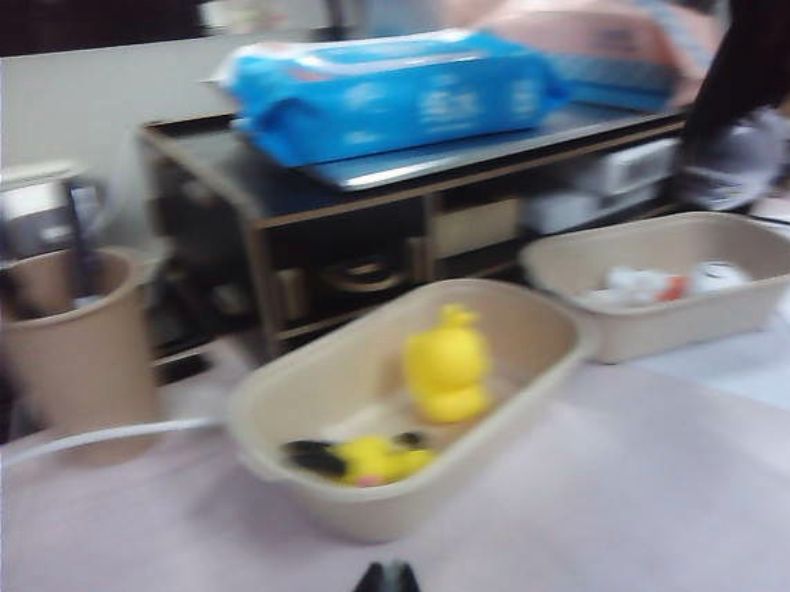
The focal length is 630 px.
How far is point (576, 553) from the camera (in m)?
0.27
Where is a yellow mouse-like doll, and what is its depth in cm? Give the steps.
Location: (447, 363)
Edge pixels: (439, 323), (457, 421)
Span in pixels = sqrt((457 - 439)^2 + (421 - 323)^2) = 100 px
Real span ≈ 5.3 cm
Depth = focal length * real span / span in pixels = 630 * 5.3 / 100 = 33.4 cm
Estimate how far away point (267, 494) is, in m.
0.30
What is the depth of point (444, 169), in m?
0.36
